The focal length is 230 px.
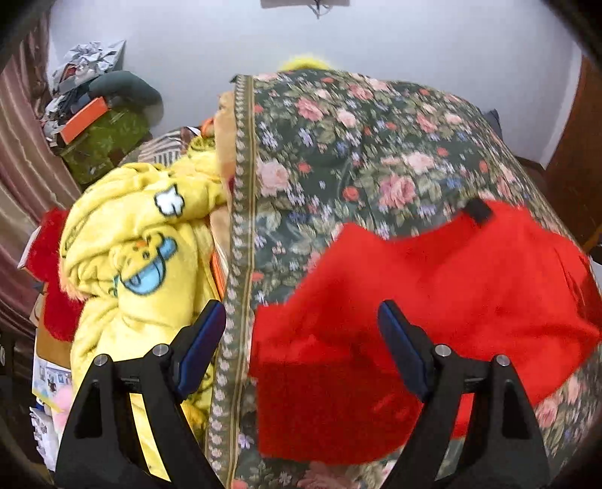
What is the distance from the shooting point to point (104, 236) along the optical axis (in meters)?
0.20

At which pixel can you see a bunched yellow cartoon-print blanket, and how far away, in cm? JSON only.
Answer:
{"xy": [139, 240], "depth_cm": 21.3}

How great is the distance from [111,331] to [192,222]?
17.6cm

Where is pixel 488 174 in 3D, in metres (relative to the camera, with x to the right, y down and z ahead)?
(0.327, -0.119, 0.292)

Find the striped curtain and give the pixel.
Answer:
(23, 150)

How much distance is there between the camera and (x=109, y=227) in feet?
0.69

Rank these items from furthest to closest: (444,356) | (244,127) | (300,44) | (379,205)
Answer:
1. (300,44)
2. (379,205)
3. (244,127)
4. (444,356)

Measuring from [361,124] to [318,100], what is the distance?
0.09m

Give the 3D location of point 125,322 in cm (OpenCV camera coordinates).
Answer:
(-18.8, 8.6, 18.2)

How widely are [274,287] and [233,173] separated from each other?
0.548 feet

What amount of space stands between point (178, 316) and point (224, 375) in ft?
0.27

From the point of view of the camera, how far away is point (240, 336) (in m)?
0.25

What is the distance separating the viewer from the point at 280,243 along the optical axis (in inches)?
12.96

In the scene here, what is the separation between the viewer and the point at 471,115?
0.37m

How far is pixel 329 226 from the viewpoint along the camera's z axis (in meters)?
0.34

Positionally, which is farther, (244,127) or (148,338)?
(244,127)

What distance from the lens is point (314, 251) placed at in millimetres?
327

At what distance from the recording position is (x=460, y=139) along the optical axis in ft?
1.05

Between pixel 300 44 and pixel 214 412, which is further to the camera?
pixel 300 44
